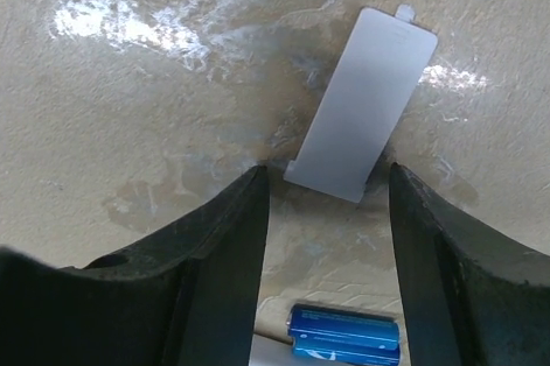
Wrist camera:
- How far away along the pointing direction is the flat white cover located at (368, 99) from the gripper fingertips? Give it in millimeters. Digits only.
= 13
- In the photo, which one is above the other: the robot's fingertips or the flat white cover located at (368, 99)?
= the flat white cover located at (368, 99)
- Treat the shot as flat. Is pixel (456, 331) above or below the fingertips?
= below
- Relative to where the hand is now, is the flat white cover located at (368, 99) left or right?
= right
